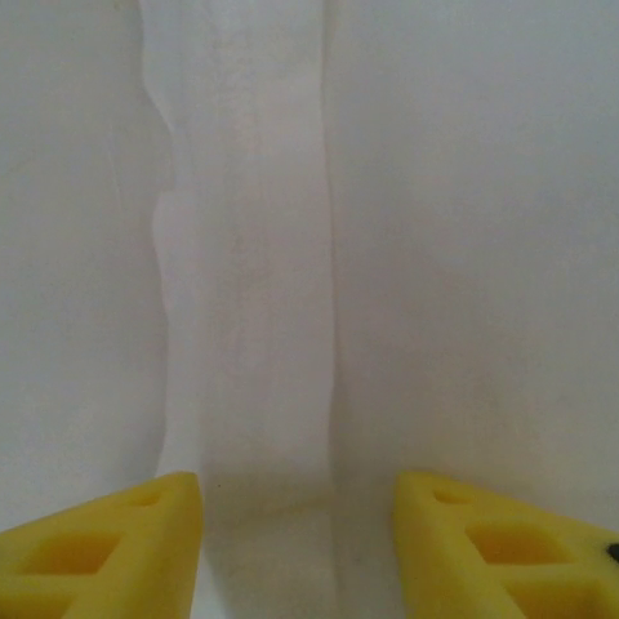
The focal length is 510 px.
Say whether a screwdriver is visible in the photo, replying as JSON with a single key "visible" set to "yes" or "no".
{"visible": "no"}
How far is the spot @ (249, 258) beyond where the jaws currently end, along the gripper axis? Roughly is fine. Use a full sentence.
The remaining forward travel before the fingers are even with the spot @ (249, 258) is 44 mm.
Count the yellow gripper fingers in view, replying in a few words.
Two yellow fingers
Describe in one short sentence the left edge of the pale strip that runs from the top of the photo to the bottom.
The strip's left edge is wavy and uneven.
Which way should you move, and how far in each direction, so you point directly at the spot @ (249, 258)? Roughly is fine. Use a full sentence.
The sideways and vertical offset from the gripper's axis to the spot @ (249, 258) is 11 mm left and 31 mm up.
